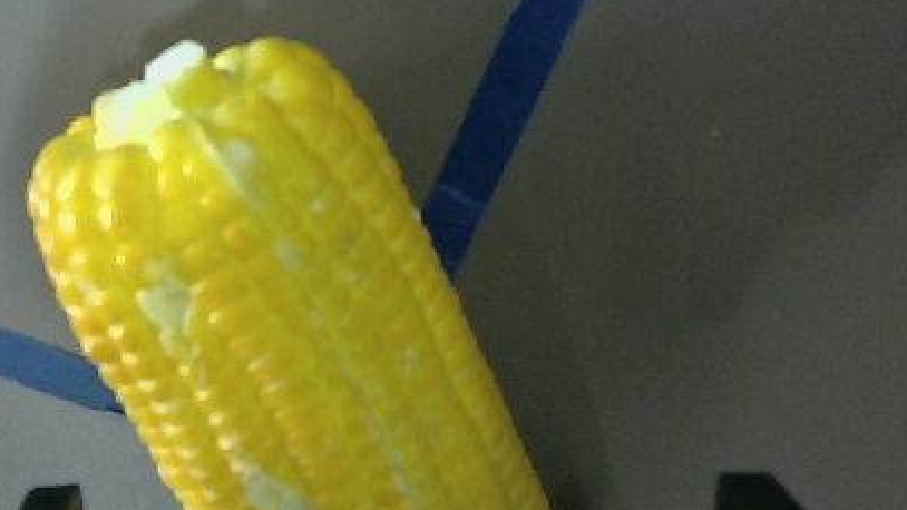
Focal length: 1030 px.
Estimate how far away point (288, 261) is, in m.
0.130
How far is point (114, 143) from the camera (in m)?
0.134
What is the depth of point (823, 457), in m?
0.189
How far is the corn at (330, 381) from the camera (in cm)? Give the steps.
True span ≈ 4.8 cm
Endpoints: (155, 462), (464, 320)
Span in pixels = sqrt((464 - 155)^2 + (462 - 320)^2) = 340 px
Depth = focal length * true span / span in pixels = 1030 * 4.8 / 340 = 14.5 cm
